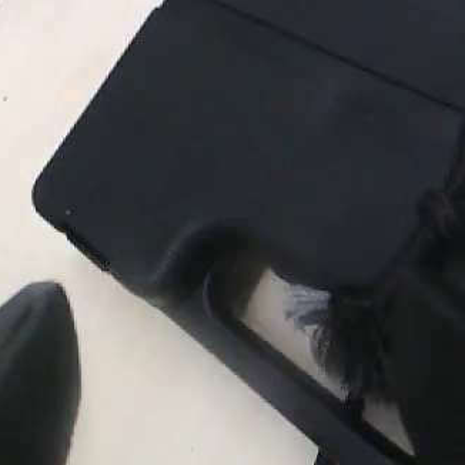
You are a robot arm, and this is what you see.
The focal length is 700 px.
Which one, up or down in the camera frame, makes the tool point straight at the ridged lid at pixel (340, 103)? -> Up
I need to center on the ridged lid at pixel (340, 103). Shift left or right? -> Right
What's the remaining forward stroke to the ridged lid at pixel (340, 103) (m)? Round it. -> 0.13 m
